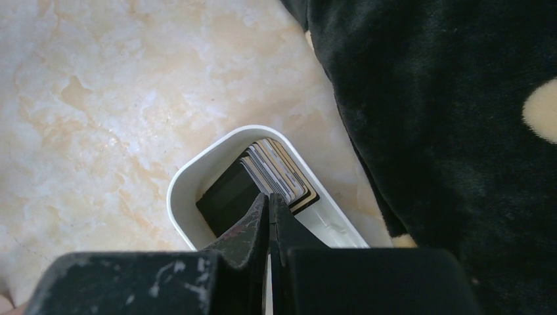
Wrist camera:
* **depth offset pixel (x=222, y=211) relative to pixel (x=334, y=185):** -5.0 cm
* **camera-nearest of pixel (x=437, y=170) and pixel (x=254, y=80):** pixel (x=437, y=170)
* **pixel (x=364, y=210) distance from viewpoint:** 28.5 cm
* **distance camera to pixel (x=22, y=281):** 26.6 cm
